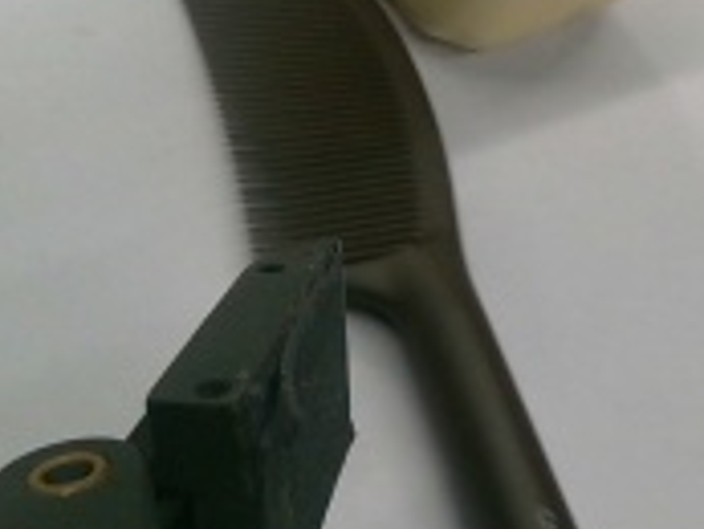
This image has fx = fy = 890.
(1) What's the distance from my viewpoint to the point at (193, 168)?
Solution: Maybe 8.1 in.
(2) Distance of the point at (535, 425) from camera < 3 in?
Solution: Nope
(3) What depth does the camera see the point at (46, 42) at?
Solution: I'd say 8.5 in.
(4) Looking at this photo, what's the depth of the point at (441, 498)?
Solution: 7.0 in from the camera.
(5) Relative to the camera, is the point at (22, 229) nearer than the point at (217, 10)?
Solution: Yep
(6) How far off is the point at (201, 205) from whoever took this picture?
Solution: 7.9 in or so.
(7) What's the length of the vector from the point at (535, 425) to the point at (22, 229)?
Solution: Roughly 4.5 in.
